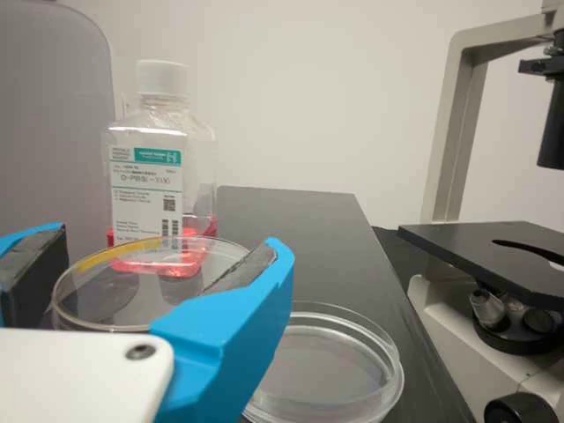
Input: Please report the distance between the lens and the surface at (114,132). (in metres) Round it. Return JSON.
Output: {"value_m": 0.29}
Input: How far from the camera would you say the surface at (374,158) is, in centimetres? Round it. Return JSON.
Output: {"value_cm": 112}
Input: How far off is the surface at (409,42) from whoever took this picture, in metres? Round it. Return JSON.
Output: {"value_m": 1.04}
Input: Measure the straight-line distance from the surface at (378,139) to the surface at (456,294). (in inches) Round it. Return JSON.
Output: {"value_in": 29}
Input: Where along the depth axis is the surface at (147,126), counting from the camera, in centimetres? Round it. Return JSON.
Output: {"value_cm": 29}
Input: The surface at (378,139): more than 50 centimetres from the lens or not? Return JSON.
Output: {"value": true}
